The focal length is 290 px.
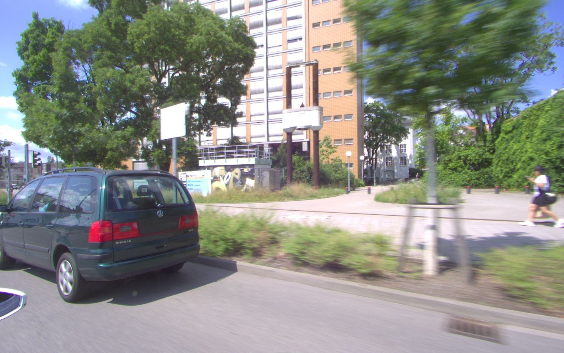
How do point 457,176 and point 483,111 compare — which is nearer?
point 483,111

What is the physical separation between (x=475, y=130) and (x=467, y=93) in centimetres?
3381

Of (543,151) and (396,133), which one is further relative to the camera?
(396,133)

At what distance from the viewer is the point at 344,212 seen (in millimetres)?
11585

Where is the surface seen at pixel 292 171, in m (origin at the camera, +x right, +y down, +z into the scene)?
(0.90, -0.87, 25.33)

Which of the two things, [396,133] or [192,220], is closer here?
[192,220]

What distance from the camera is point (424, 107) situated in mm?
4000

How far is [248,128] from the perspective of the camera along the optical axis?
5023 cm

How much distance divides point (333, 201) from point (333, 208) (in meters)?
3.25

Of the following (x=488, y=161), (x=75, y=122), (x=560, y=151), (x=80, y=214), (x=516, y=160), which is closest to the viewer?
(x=80, y=214)

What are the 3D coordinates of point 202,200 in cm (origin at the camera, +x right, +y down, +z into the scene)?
(-124, 28, 447)

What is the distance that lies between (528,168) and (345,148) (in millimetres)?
26501

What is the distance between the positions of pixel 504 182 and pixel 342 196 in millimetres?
13330

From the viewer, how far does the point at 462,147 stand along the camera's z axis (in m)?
32.4

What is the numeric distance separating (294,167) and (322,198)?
35.8 ft

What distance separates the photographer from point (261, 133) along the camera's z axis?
4953 centimetres

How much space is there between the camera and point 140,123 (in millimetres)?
24605

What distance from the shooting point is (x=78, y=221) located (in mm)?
3626

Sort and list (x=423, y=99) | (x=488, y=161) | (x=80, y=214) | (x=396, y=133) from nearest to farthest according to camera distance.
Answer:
(x=80, y=214)
(x=423, y=99)
(x=488, y=161)
(x=396, y=133)

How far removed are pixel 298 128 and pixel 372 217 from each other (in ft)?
50.9

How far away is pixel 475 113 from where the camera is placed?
3.86 m

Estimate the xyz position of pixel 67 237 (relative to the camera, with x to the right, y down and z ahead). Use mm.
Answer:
(-2719, 672, 3653)

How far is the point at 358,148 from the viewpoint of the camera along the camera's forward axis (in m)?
45.4
